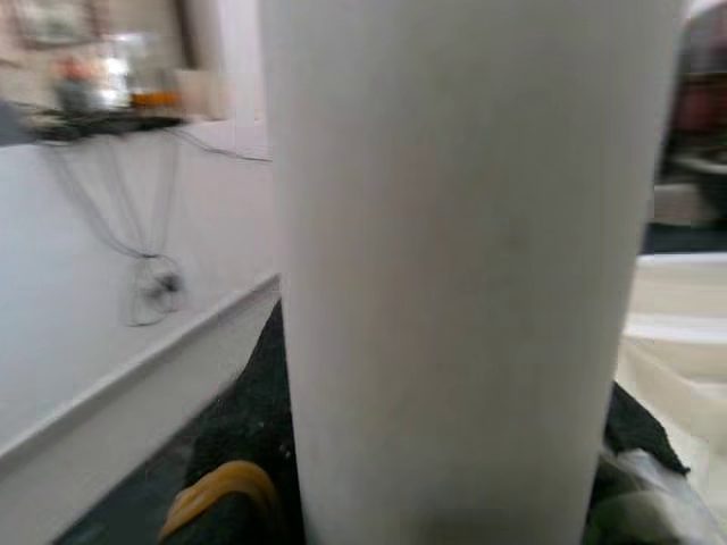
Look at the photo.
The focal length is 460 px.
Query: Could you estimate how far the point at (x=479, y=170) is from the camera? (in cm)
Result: 4.3 centimeters
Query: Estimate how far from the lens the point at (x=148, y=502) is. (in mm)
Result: 262 millimeters
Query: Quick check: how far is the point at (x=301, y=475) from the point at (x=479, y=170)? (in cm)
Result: 4.6 centimeters
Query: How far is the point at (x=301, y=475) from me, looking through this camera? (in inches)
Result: 2.4 inches
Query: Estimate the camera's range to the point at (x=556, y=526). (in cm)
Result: 6.0 centimeters
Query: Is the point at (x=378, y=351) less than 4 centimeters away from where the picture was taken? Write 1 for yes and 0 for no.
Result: 0
